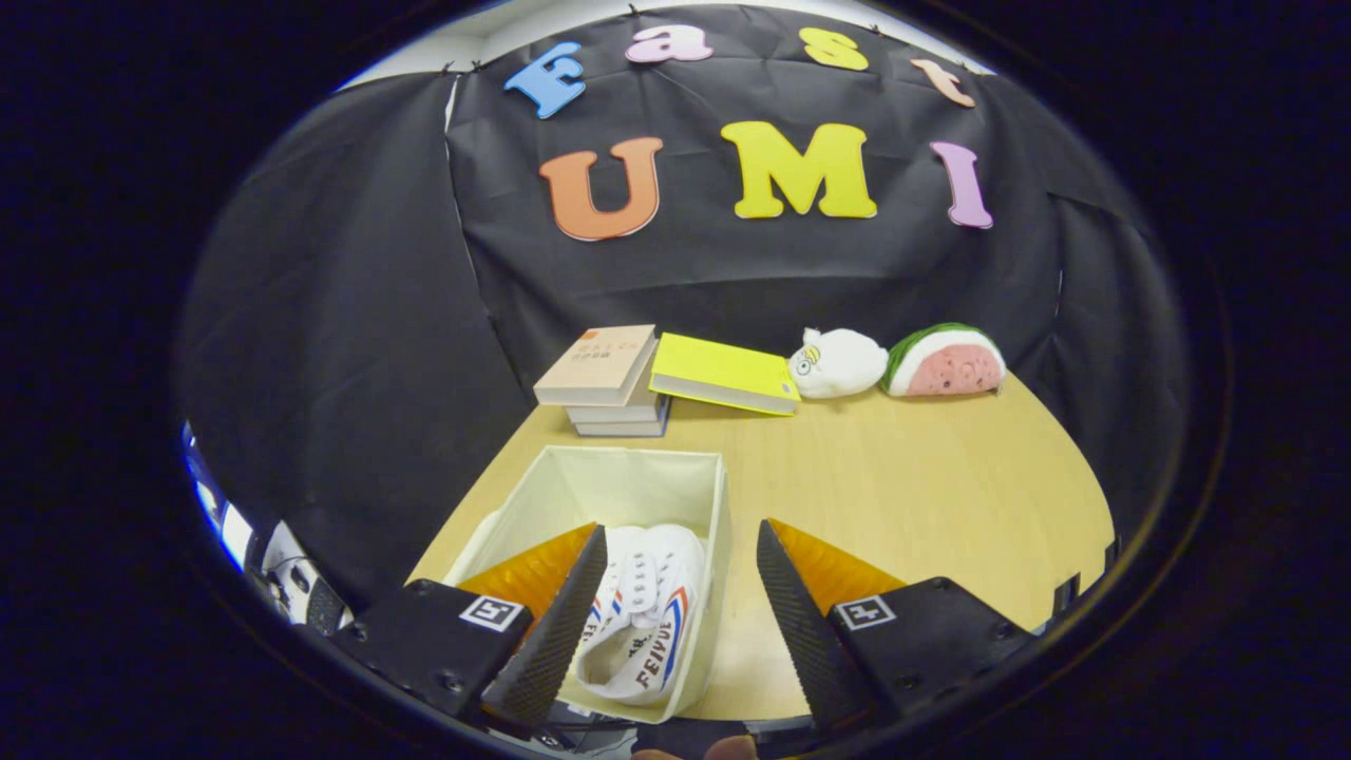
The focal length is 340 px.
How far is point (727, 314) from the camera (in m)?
0.84
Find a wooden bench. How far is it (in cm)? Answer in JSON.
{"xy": [908, 496], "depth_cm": 36.8}
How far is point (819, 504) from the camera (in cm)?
40.2
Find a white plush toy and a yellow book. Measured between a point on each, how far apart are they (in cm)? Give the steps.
White plush toy: at (839, 362), depth ≈ 56.7 cm
Yellow book: at (728, 375), depth ≈ 58.3 cm
Gap across the image ≈ 20.5 cm
Depth gap = 58.3 − 56.7 = 1.6 cm
Straight-line distance = √(gap across the image² + depth gap²) = √(20.5² + 1.6²) = 20.6 cm
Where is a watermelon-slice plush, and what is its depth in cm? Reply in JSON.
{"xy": [947, 362], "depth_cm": 49.8}
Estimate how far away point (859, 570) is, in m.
0.09
